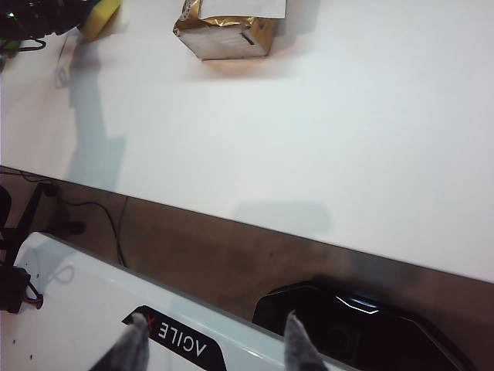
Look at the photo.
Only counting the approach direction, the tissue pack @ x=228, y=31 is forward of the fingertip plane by 30.9 cm.
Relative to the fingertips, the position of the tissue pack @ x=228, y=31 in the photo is higher.
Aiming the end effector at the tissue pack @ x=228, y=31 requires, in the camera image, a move up.
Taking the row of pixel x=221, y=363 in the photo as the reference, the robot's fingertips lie above it.
